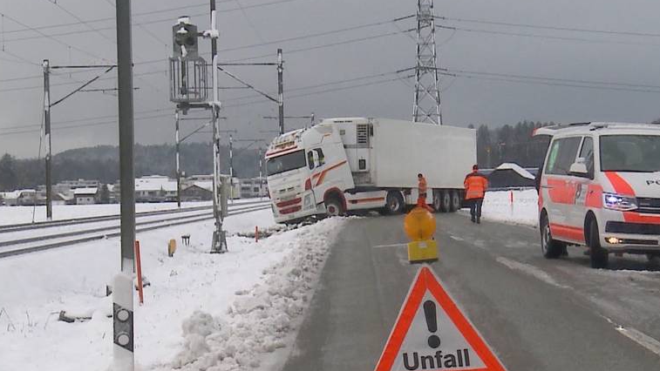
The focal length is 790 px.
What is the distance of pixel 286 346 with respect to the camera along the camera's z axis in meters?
7.84

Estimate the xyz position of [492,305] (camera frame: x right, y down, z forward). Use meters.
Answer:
(2.00, 1.48, 9.66)

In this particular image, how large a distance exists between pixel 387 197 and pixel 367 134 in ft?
11.8

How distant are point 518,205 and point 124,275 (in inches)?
1623

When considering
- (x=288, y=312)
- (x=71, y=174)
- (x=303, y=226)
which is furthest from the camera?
(x=71, y=174)

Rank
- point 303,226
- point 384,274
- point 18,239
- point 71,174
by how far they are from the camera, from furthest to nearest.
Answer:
point 71,174
point 303,226
point 18,239
point 384,274

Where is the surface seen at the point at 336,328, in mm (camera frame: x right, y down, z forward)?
(68, 1563, 8634)

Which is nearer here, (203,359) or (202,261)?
(203,359)

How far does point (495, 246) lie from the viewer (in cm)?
1850

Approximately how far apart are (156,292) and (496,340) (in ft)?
30.0

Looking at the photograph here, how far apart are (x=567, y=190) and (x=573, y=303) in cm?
500

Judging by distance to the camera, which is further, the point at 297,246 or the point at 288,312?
the point at 297,246

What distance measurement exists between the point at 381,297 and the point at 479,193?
60.1 feet

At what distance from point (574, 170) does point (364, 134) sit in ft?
73.5

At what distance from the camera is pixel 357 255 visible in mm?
17198

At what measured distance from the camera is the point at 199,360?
696cm

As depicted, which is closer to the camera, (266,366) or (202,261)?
(266,366)

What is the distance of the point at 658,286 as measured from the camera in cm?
1102

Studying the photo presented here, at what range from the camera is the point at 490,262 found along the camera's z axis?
14.6 m

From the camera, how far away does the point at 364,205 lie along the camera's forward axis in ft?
118

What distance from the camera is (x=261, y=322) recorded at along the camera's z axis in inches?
345

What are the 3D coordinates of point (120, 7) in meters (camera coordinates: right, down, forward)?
(-2.49, -2.13, 9.56)

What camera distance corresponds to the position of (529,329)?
8120mm
